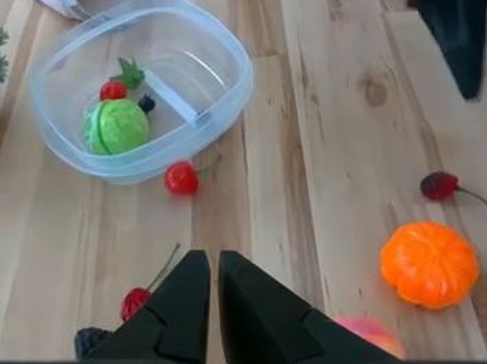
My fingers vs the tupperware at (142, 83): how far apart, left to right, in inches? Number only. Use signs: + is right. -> -1.8
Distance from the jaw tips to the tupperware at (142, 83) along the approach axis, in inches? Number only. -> 13.3
